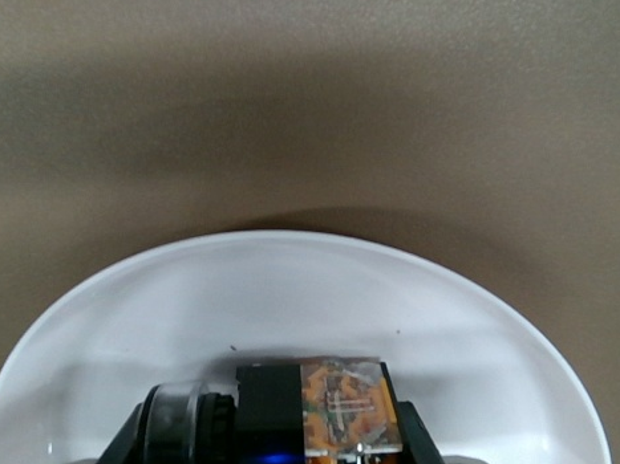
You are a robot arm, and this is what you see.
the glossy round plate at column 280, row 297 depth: 0.144m
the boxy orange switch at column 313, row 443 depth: 0.122m
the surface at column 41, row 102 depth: 0.134m
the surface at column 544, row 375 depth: 0.143m
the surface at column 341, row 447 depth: 0.122m
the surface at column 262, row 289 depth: 0.143m
